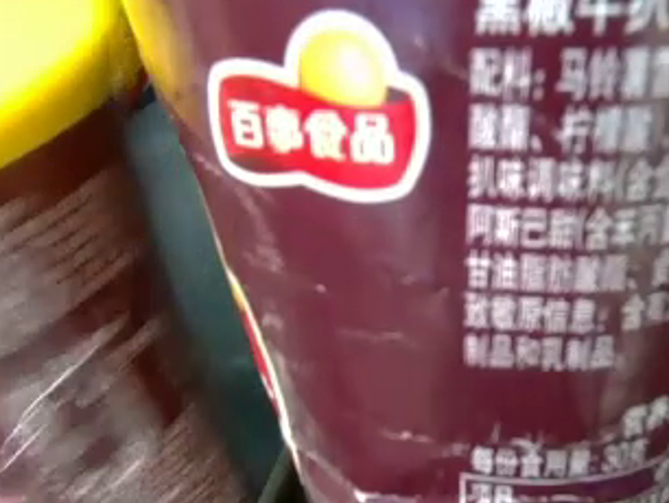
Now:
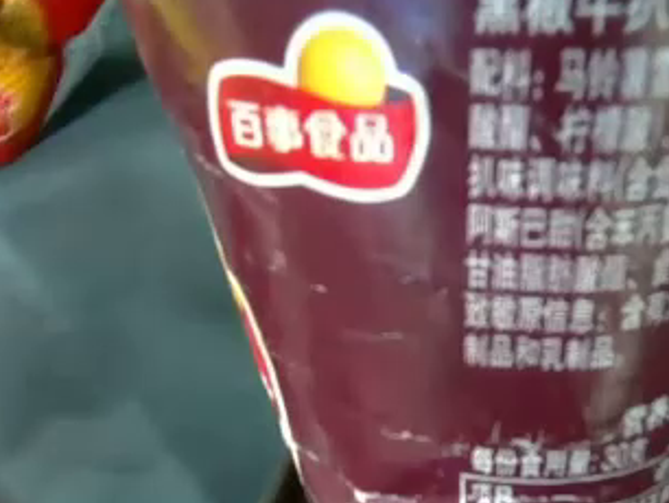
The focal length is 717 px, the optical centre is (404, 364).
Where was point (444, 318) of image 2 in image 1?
on the gripper
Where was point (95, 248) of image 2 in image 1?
[196, 209]
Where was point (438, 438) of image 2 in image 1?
on the gripper
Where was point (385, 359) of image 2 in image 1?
on the gripper
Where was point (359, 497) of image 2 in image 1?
on the gripper
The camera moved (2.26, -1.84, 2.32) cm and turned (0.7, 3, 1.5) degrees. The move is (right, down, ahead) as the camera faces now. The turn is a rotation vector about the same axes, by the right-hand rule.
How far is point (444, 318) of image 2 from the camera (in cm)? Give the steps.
Same point in image 1: it moves with the camera, so can't triangulate
Estimated depth: about 4.7 cm
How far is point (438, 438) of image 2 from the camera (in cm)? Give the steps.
Same point in image 1: it moves with the camera, so can't triangulate
Estimated depth: about 5.2 cm
